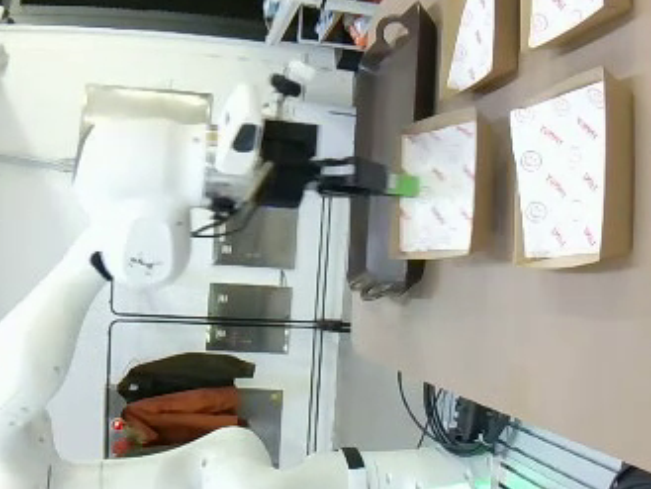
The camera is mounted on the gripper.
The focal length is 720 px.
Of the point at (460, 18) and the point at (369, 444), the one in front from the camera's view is the point at (460, 18).
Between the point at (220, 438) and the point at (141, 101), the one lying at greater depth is the point at (141, 101).
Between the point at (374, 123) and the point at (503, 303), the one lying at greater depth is the point at (374, 123).
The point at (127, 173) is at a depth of 66.9 centimeters.
